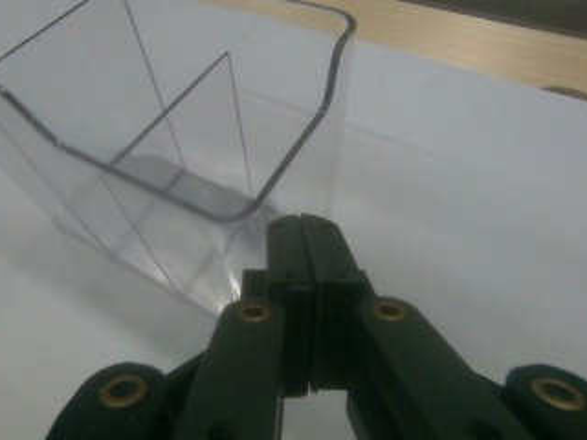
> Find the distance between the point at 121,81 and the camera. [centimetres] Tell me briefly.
The distance from the camera to the point at 121,81 is 20 centimetres.
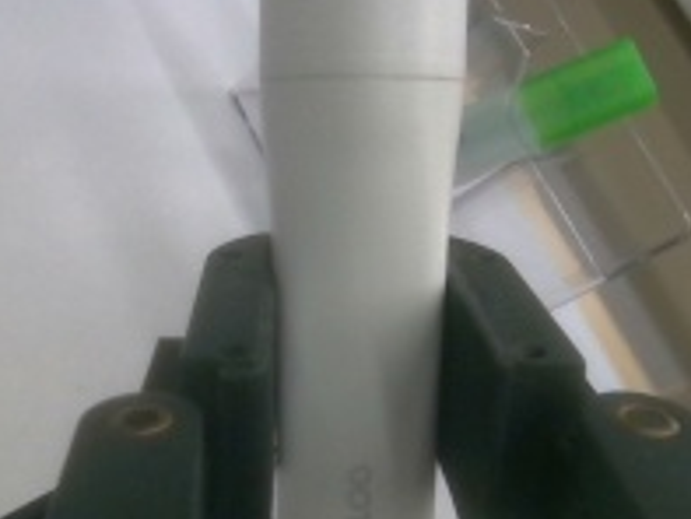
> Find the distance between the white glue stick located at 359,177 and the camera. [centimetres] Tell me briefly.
The distance from the camera to the white glue stick located at 359,177 is 8 centimetres.
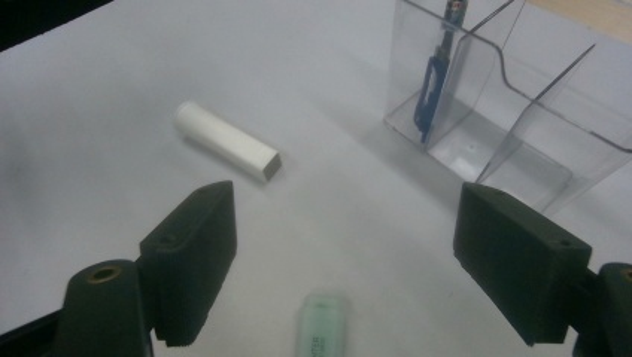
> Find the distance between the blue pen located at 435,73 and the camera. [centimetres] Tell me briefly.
The distance from the camera to the blue pen located at 435,73 is 18 centimetres.
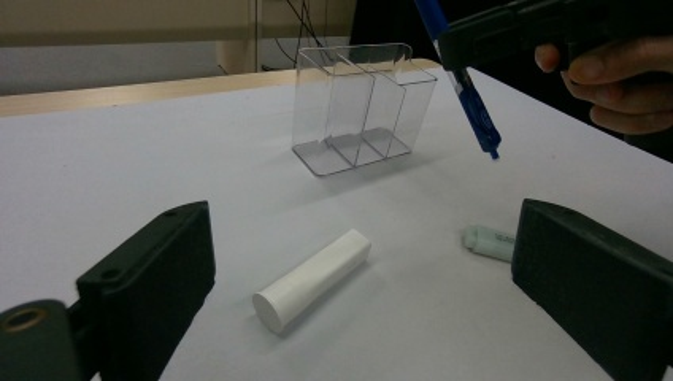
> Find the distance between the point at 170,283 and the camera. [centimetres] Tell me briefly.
The distance from the camera to the point at 170,283 is 7 centimetres.
